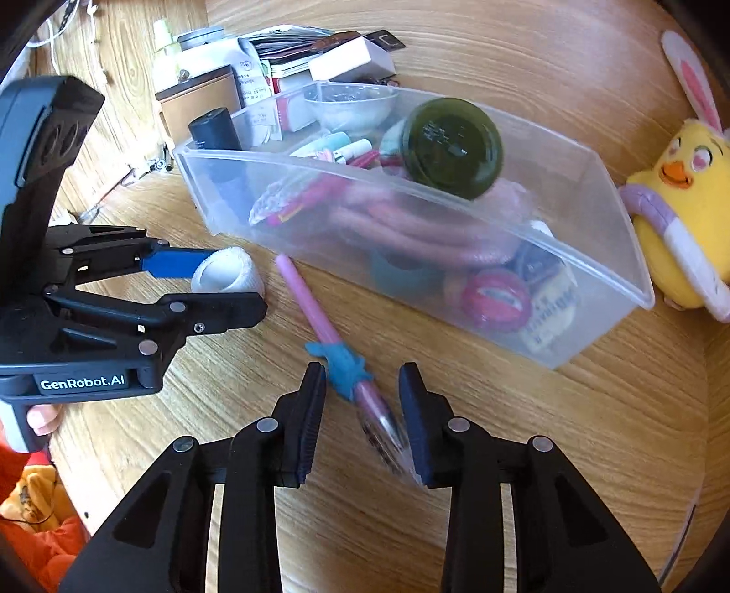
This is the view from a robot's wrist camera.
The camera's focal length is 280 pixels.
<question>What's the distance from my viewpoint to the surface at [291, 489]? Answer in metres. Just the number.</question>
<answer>0.099</answer>
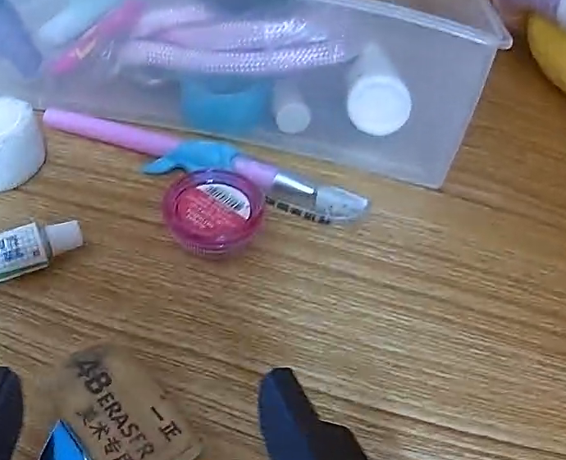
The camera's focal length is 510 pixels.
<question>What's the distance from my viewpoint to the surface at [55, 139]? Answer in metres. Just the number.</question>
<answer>0.207</answer>
